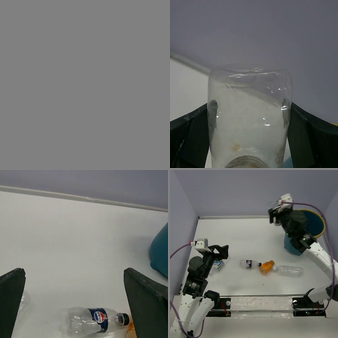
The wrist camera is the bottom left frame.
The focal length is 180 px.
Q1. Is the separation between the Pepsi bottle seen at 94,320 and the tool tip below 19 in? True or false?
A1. true

